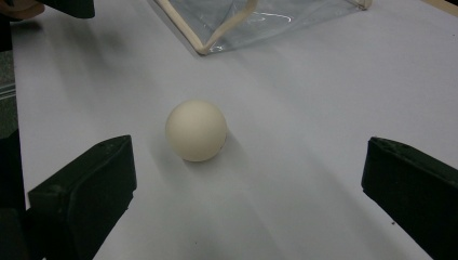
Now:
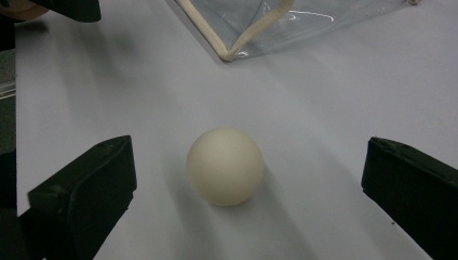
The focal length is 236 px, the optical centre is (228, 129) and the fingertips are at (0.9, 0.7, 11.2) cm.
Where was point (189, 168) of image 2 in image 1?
[167, 133]
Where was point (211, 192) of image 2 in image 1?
[185, 149]
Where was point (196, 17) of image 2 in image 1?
[176, 19]
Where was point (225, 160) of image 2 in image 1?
[194, 123]
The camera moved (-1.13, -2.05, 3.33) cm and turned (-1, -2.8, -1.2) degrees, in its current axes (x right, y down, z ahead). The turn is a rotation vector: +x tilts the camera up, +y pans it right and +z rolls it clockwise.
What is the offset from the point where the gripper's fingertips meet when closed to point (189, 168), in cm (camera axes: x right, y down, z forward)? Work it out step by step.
Same point in image 1: (167, 133)
Lens distortion: small
Without the rotation = (167, 133) rotated by (1, 2.8, 1.2) degrees = (179, 128)
Parallax in y = 128 − 168 = -40 px
Pixels from centre = 128 − 129 = -1 px
Depth = (focal length × move down − pixels from centre × move ahead) ÷ parallax = (236 × (-2.05) − (-1) × 3.33) ÷ (-40) = (-483.8 − (-3.33)) ÷ (-40) = -480.47 ÷ (-40) = 12.0 cm
Right of the camera = (x − centre x) × depth ÷ focal length = (189 − 228) × 12.0 ÷ 236 = -2.0 cm
Down from the camera = (y − centre y) × depth ÷ focal length = (168 − 129) × 12.0 ÷ 236 = 2.0 cm
From the fingertips = (right, down, depth) − fingertips = (-2.0, 2.0, 12.0) − (0.9, 0.7, 11.2) = (-2.9, 1.3, 0.8) cm
Between the fingers? maybe
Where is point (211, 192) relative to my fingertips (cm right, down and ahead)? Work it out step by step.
Same point in image 1: (185, 149)
Lens distortion: small
Without the rotation = (185, 149) rotated by (1, 2.8, 1.2) degrees = (197, 144)
Parallax in y = 144 − 192 = -48 px
Pixels from centre = 144 − 129 = 15 px
Depth = (focal length × move down − pixels from centre × move ahead) ÷ parallax = (236 × (-2.05) − 15 × 3.33) ÷ (-48) = (-483.8 − 49.95) ÷ (-48) = -533.75 ÷ (-48) = 11.1 cm
Right of the camera = (x − centre x) × depth ÷ focal length = (211 − 228) × 11.1 ÷ 236 = -0.8 cm
Down from the camera = (y − centre y) × depth ÷ focal length = (192 − 129) × 11.1 ÷ 236 = 3.0 cm
From the fingertips = (right, down, depth) − fingertips = (-0.8, 3.0, 11.1) − (0.9, 0.7, 11.2) = (-1.7, 2.3, -0.1) cm
Between the fingers? no
